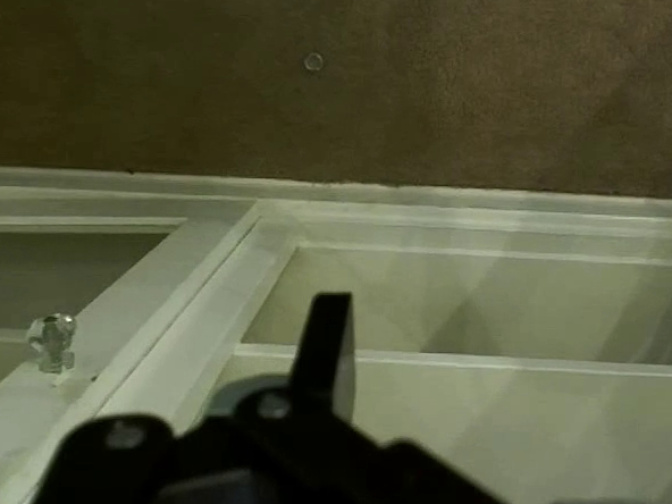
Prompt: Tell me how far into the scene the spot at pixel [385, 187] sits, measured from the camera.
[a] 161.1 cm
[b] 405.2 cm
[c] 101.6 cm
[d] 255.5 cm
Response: [c] 101.6 cm

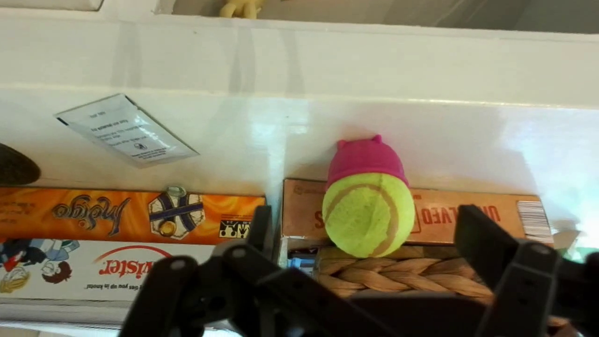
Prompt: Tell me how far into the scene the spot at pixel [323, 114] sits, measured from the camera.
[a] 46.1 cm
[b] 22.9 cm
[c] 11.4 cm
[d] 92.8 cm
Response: [b] 22.9 cm

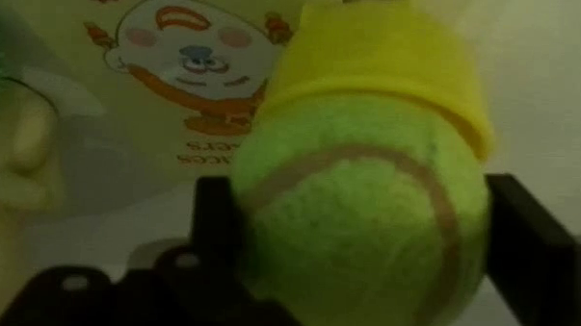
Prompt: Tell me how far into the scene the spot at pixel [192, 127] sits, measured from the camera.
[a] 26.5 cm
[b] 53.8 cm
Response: [a] 26.5 cm

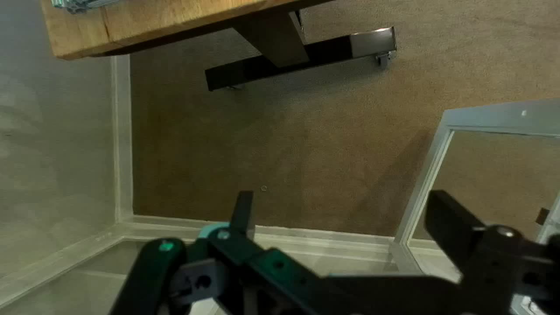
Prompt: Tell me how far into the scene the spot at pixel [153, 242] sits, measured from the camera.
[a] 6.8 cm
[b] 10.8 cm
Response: [b] 10.8 cm

